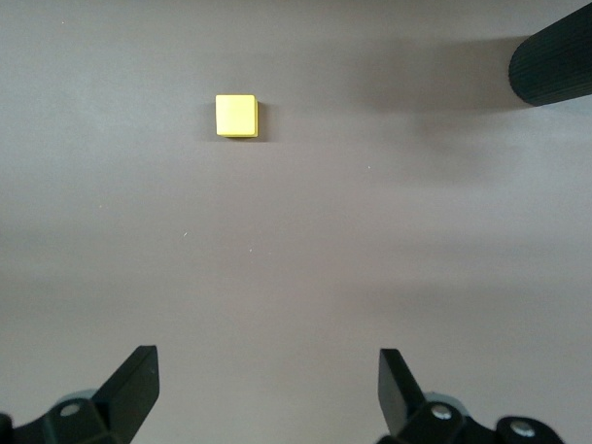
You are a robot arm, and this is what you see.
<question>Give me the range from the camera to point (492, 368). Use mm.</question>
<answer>approximately 585 mm</answer>
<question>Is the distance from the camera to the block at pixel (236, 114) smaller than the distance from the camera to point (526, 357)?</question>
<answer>yes</answer>
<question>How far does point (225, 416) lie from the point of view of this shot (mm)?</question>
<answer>approximately 603 mm</answer>
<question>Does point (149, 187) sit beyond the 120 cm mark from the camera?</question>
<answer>no</answer>
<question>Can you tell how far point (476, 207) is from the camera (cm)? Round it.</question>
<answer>approximately 54 cm</answer>
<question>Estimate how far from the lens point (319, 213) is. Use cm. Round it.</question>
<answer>approximately 55 cm</answer>
